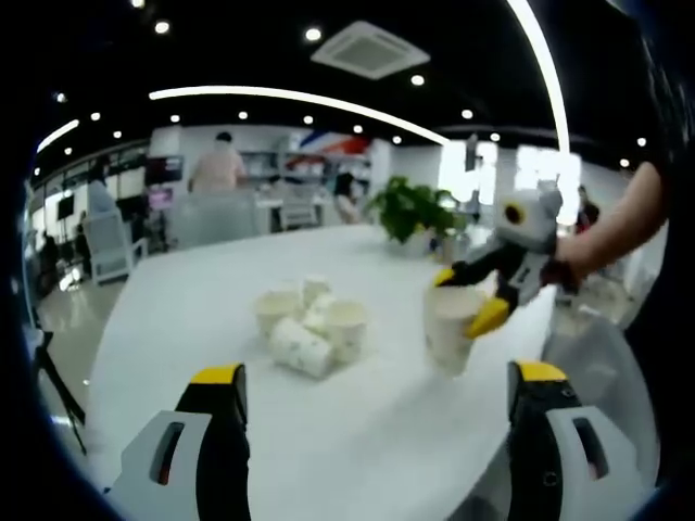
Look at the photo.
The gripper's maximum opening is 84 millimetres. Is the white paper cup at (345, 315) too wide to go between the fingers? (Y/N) N
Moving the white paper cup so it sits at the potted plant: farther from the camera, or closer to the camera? farther
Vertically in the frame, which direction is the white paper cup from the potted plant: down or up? down
